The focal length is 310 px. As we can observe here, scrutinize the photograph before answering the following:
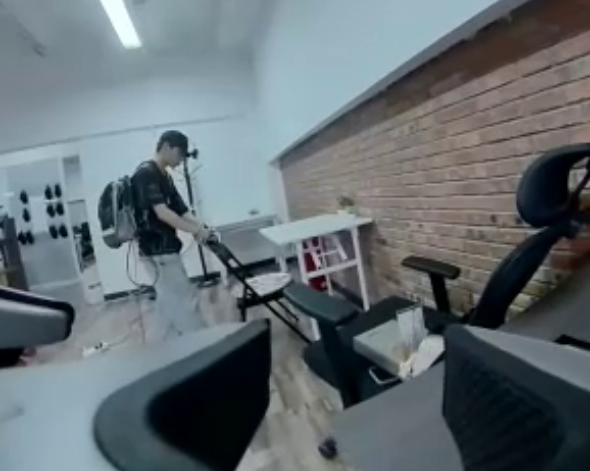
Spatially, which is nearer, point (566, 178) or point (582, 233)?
point (566, 178)

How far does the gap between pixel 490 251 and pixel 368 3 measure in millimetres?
1150

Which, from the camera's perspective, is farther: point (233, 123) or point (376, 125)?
point (233, 123)

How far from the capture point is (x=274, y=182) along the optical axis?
12.869 ft

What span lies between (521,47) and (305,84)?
1.599 metres

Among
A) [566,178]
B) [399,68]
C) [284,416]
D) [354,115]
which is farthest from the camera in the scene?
[354,115]

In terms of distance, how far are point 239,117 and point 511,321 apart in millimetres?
3835

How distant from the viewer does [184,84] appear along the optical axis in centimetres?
355.2

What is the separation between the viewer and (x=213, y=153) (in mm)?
3740

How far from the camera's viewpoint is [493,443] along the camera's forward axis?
0.069 meters

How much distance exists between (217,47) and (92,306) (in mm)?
3591

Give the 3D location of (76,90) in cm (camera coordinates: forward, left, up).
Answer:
(327.9, 276.7, 163.0)

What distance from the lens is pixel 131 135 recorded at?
11.570ft

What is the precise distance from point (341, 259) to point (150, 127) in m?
3.007

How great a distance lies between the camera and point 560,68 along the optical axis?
540 mm

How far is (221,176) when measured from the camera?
3792 millimetres

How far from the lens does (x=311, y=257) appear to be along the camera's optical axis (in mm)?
1887

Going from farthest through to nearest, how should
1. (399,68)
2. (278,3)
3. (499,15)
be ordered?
(278,3) > (399,68) > (499,15)

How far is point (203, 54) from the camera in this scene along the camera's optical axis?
353.5 cm

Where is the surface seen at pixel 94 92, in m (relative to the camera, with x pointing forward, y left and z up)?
(3.337, 2.526, 1.619)

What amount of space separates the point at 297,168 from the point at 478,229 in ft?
7.712

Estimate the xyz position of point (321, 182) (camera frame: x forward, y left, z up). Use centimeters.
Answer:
(254.5, -21.4, 43.8)

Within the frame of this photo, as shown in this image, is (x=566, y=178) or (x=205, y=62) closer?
(x=566, y=178)
